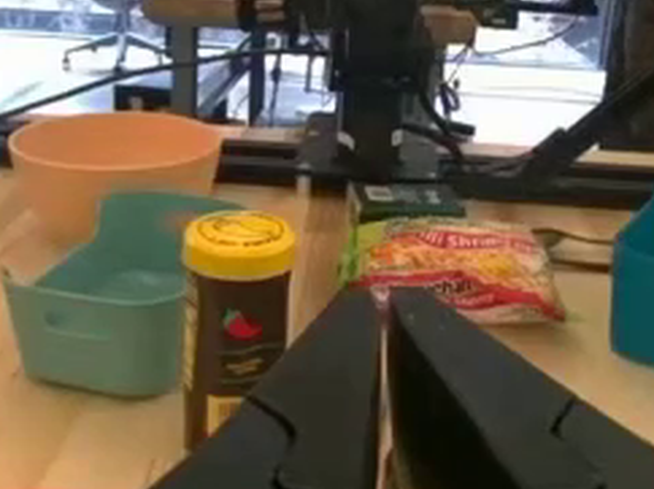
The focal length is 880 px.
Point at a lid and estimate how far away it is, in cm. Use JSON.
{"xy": [236, 239], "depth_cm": 36.8}
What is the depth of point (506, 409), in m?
0.07
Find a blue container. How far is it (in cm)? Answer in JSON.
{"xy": [98, 317], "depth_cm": 42.2}
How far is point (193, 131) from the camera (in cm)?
68.1
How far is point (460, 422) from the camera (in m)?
0.07
